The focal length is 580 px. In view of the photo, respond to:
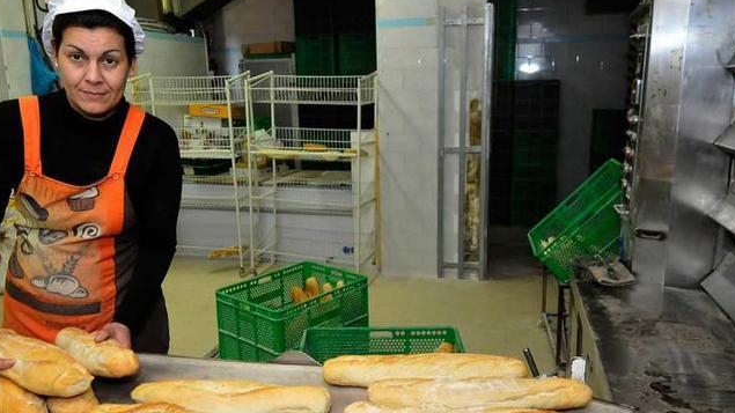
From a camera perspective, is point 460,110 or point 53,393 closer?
point 53,393

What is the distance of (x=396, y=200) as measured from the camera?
503cm

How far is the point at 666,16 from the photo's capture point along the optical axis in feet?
7.46

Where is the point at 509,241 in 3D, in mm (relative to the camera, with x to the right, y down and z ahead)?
(1506, 371, 6174)

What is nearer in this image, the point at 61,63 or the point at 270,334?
the point at 61,63

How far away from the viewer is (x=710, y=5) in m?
2.21

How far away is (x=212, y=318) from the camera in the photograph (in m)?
4.17

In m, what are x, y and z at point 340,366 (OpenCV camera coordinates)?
(-0.05, 0.32, 1.16)

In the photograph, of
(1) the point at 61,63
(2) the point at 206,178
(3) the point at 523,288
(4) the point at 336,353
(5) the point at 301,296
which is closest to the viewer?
(1) the point at 61,63

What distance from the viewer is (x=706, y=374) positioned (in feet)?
5.49

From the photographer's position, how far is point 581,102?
6.48m

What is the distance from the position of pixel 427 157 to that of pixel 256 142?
1521 millimetres

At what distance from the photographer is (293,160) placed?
6.69 metres

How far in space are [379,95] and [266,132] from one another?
1.10m

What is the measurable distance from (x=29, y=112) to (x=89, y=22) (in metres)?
0.32

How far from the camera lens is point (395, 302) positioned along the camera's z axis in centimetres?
448

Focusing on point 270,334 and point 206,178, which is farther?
point 206,178

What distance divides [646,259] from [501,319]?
1753 millimetres

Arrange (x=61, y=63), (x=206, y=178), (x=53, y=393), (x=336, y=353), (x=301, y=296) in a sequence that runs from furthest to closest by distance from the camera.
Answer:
(x=206, y=178)
(x=301, y=296)
(x=336, y=353)
(x=61, y=63)
(x=53, y=393)

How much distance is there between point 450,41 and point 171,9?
362 centimetres

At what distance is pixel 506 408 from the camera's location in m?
1.04

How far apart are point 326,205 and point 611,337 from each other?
3.61 m

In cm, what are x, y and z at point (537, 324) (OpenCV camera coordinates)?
(116, 81, 398)
